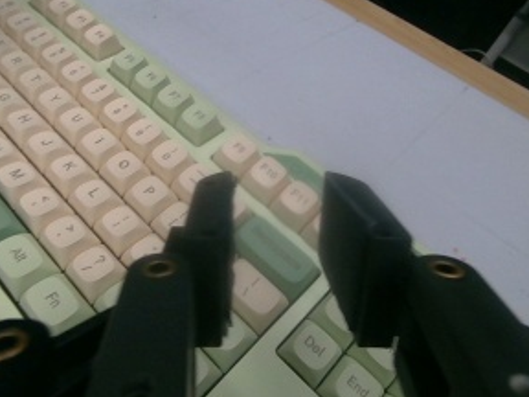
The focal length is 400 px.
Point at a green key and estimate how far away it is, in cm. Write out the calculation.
Position in the image: (267, 247)
Opposite edges: (242, 227), (307, 285)
Size in the image = √((307 − 242)² + (285 − 227)²) = 87 px
True size ≈ 3.5 cm
Depth = focal length × true size / size in the image = 400 × 3.5 / 87 = 16.1 cm
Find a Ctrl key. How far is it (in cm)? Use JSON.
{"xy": [52, 302], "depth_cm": 14.0}
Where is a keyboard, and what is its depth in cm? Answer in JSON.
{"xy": [45, 144], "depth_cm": 18.2}
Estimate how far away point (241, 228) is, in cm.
16.7
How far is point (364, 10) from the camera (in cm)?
44.8
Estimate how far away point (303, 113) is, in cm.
28.1
